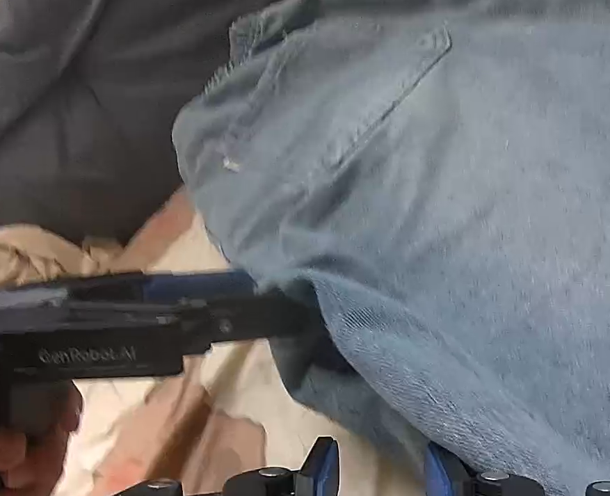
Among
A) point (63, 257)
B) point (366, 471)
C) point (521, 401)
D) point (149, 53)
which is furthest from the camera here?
point (63, 257)

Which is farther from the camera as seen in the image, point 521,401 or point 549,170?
point 549,170

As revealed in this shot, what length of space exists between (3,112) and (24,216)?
0.431 feet

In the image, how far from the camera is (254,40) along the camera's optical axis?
0.420 meters

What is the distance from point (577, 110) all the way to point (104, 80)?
0.471 m

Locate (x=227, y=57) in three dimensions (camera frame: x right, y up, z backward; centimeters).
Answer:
(-8.4, 19.5, -50.3)

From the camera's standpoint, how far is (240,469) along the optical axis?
0.831ft

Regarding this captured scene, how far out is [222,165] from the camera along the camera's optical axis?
41.0 cm

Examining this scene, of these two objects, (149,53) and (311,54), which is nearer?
(311,54)

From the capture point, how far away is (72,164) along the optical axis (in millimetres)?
549

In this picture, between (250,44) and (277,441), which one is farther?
(250,44)

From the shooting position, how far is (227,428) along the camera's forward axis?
279 mm

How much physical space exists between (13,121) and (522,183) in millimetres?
567

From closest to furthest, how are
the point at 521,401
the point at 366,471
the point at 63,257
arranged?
the point at 521,401 < the point at 366,471 < the point at 63,257

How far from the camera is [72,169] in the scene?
0.552 metres

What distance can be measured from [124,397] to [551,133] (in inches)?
13.92

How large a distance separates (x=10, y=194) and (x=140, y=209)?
0.175 metres

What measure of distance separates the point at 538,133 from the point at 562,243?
2.61 inches

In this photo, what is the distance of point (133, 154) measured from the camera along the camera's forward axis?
55.1 centimetres

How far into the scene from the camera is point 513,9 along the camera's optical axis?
0.905ft

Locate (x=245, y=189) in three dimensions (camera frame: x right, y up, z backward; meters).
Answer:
(-0.043, 0.042, -0.369)

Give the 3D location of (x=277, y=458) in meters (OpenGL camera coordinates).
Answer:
(-0.015, -0.102, -0.240)

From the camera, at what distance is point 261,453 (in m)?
0.250
